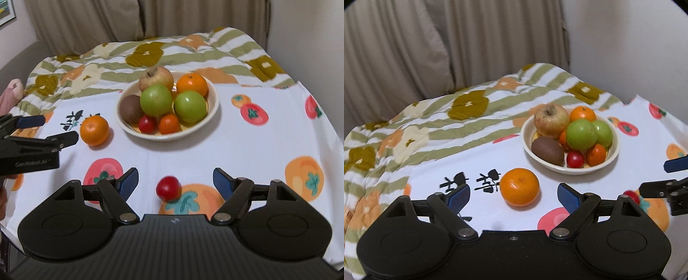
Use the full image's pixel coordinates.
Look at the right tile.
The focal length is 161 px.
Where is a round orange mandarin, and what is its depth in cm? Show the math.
Location: (520, 187)
Edge pixels: (500, 191), (539, 183)
Size in pixels = sqrt((539 - 500)^2 + (191 - 183)^2) = 40 px
True size: about 5.7 cm
Distance from the camera = focal length * true size / size in pixels = 161 * 5.7 / 40 = 22.9 cm
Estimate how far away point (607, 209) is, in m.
0.087
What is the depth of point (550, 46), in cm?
119.8
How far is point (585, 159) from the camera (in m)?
0.265
